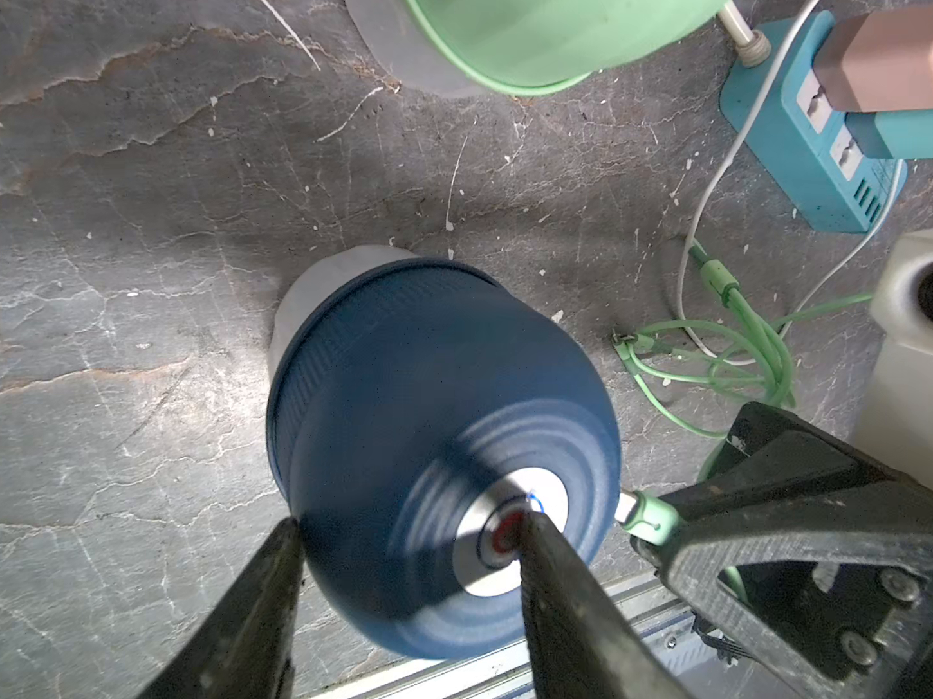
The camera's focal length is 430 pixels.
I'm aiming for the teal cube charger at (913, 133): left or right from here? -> The answer is right.
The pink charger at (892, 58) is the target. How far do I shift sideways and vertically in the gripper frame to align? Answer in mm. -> To line the gripper up with the pink charger at (892, 58) in its own frame, it should move 221 millimetres to the right and 91 millimetres up.
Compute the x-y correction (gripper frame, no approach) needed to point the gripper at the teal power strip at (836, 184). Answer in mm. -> To line the gripper up with the teal power strip at (836, 184) in its own frame, it should move 255 millimetres to the right and 29 millimetres up.
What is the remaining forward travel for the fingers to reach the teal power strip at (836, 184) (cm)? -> Still 19.8 centimetres.
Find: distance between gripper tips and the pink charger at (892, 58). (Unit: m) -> Around 0.288 metres, I'd say.
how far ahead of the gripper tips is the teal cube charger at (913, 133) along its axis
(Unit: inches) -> The teal cube charger at (913, 133) is 7.0 inches ahead.
